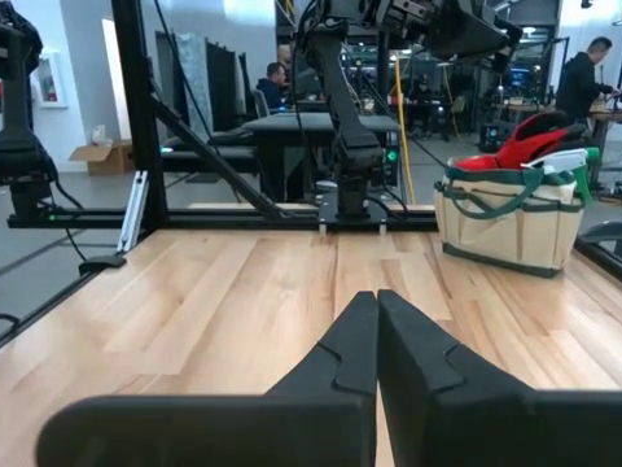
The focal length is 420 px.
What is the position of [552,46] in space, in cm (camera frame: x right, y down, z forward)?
(295.0, -228.4, 491.7)

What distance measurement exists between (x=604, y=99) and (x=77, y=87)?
6.140 metres

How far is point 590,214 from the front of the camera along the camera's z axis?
3678mm

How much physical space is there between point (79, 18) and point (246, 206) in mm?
5735

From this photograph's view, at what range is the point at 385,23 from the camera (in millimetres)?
448

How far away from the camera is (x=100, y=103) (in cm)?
560.5

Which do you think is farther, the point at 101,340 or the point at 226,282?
the point at 226,282

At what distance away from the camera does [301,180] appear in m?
1.382

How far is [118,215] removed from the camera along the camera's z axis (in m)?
0.818

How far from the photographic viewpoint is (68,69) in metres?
5.242

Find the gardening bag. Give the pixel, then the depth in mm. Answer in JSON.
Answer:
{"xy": [508, 231], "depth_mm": 557}

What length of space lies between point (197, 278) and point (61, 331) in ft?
0.562

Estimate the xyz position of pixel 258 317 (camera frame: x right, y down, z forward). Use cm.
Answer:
(-5.9, 9.5, 48.2)

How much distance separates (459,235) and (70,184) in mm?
5163

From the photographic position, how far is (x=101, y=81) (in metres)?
5.569

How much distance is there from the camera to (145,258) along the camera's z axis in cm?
65.6

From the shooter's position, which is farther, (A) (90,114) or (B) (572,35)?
(A) (90,114)

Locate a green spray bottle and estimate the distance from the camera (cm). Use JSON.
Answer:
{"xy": [569, 161], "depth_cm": 53.5}

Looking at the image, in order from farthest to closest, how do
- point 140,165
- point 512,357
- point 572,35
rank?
point 572,35 > point 140,165 > point 512,357
